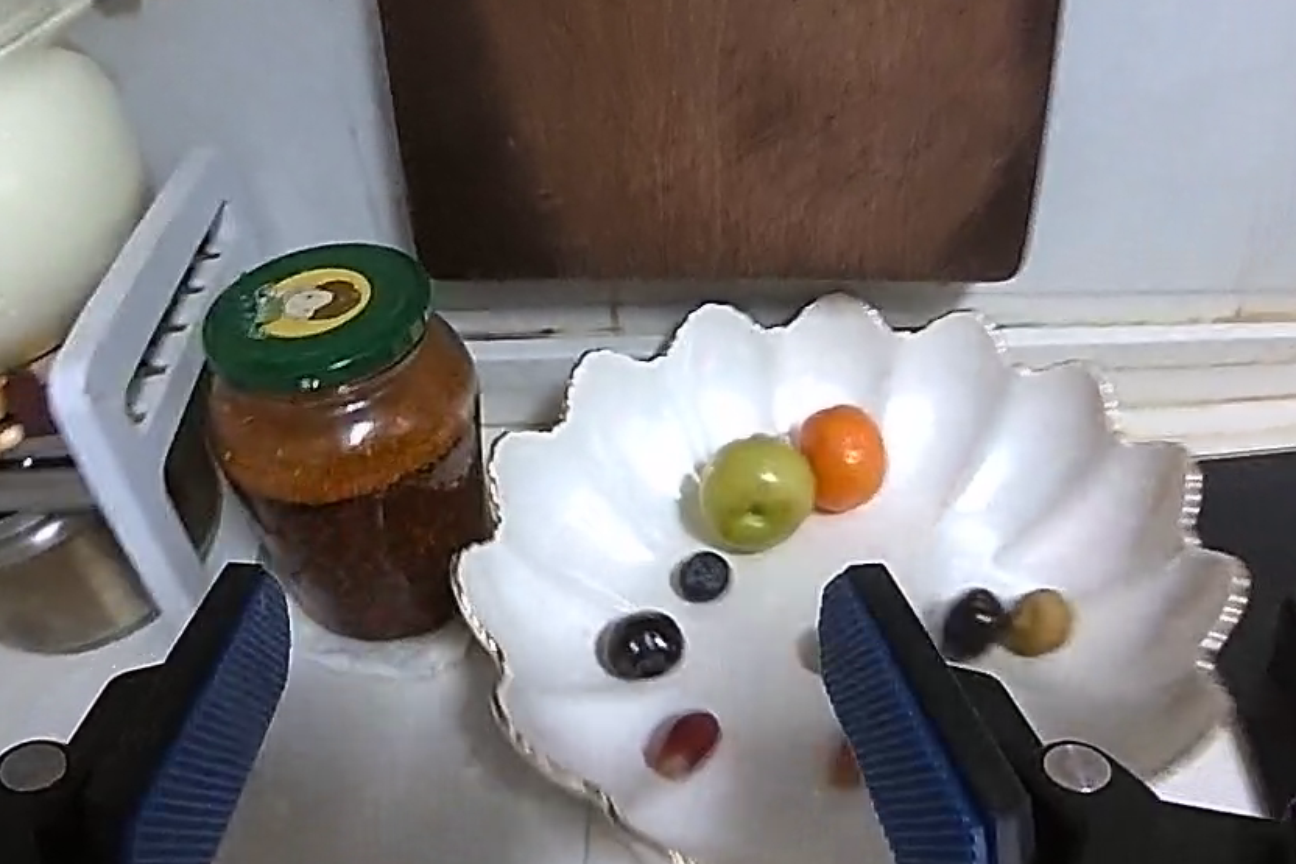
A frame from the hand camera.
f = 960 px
Prompt: Would swinging the camera right bring the white scalloped bowl at pixel (1010, 470) closer to the middle of the image?
A. no
B. yes
Response: B

Prompt: Want the white scalloped bowl at pixel (1010, 470) closer to the image centre? Push it from which side, right or left?
A. right
B. left
Response: A

